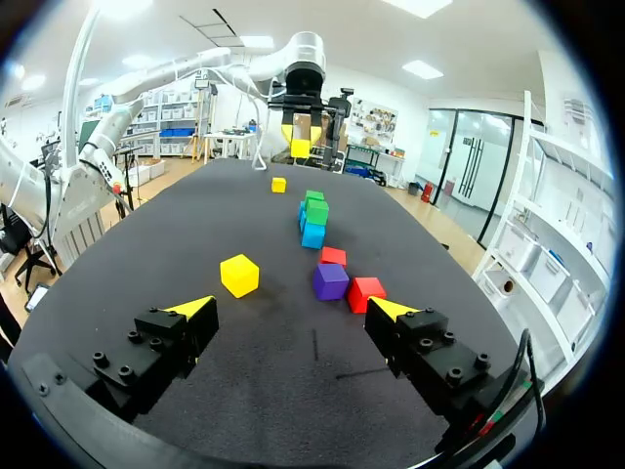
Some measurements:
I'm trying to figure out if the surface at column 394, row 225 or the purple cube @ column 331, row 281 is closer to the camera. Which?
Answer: The purple cube @ column 331, row 281
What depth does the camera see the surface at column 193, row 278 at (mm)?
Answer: 213mm
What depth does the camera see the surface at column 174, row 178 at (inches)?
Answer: 108.8in
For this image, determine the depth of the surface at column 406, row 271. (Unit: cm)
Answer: 29.7cm
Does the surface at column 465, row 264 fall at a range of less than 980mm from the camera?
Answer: No
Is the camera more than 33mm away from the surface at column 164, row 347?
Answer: Yes
